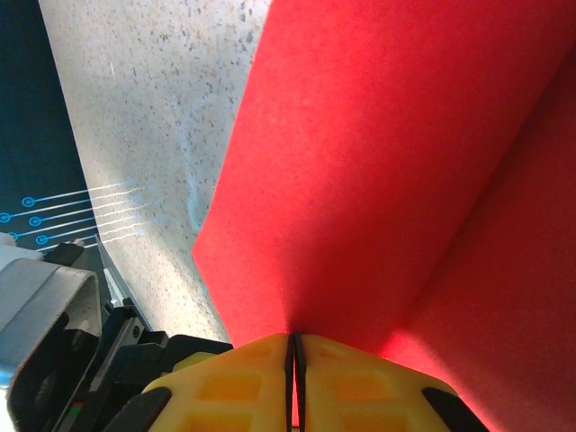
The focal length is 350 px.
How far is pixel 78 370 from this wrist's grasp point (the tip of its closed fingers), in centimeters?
7.7

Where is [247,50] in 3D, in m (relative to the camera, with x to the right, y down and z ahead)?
(-0.014, -0.057, 0.119)

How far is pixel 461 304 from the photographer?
0.084 m

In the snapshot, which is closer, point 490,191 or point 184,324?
point 490,191

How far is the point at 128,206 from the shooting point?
0.356m

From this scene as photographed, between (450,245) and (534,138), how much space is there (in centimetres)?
2.9

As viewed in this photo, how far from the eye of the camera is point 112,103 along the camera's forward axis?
0.293 m

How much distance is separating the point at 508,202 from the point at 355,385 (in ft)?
0.158

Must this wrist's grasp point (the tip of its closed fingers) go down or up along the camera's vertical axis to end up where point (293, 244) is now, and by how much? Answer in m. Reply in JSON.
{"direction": "up", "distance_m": 0.029}

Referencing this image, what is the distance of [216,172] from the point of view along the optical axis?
0.538ft

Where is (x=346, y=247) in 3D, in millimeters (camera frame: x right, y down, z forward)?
(13, 7, 81)

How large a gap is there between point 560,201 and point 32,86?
2.226ft

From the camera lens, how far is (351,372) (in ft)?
0.226

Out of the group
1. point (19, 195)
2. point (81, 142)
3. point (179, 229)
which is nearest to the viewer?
point (179, 229)

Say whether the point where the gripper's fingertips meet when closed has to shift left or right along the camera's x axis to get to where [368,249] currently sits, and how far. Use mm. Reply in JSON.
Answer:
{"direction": "right", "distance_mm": 17}

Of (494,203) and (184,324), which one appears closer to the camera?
(494,203)

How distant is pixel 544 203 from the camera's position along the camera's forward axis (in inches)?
2.62

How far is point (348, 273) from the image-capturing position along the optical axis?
84 millimetres

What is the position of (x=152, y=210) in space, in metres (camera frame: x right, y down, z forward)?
(-0.108, -0.008, 0.279)

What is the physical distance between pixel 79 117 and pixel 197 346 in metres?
0.427

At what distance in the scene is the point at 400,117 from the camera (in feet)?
0.218

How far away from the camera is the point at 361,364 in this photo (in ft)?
0.232

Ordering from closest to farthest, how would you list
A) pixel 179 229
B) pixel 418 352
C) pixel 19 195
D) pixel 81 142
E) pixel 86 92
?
pixel 418 352, pixel 179 229, pixel 86 92, pixel 81 142, pixel 19 195

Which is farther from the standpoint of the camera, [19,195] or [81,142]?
[19,195]

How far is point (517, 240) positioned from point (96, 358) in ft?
0.536

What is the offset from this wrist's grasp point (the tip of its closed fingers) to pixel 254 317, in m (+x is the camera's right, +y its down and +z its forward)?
(-0.012, -0.006, 0.012)
